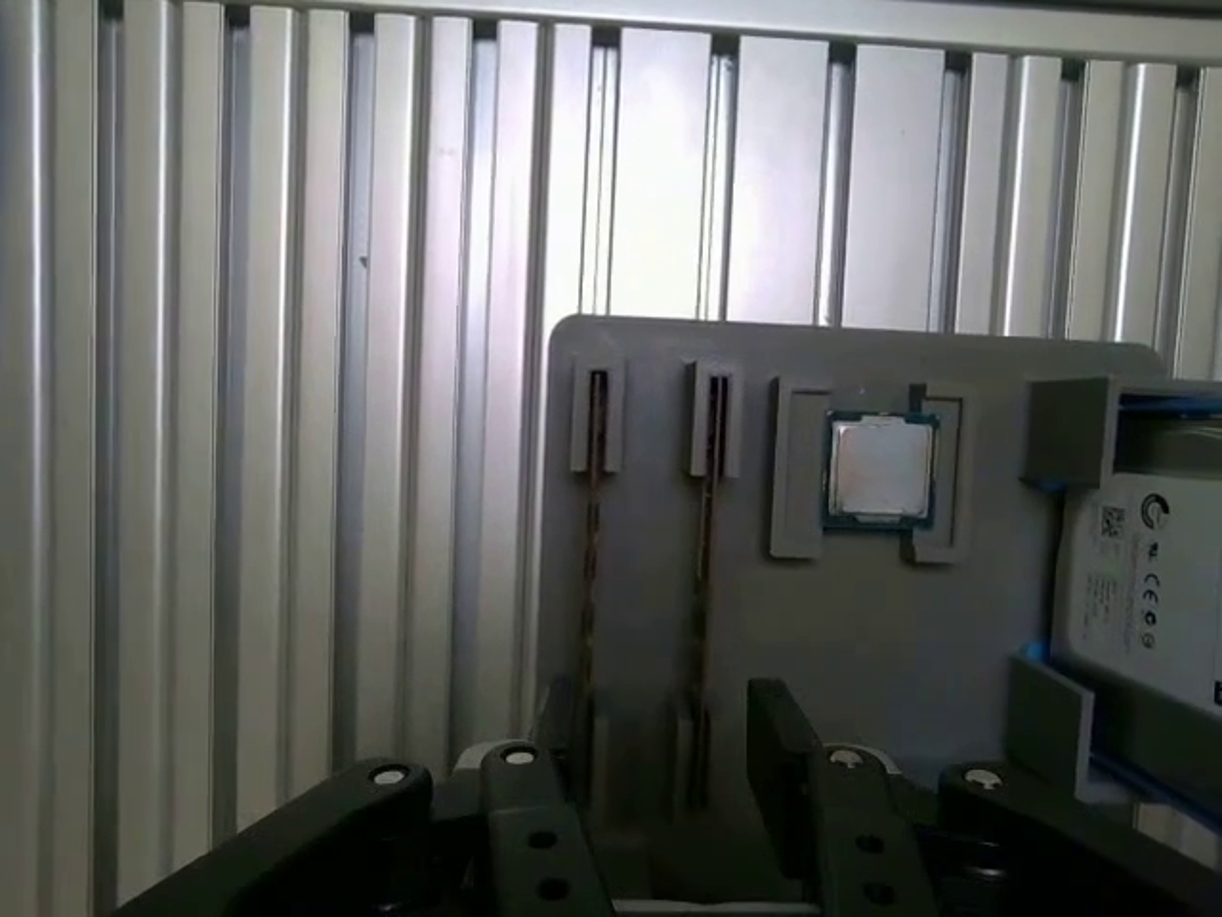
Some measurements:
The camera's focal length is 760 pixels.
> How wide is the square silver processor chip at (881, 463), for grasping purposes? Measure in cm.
About 3.3 cm
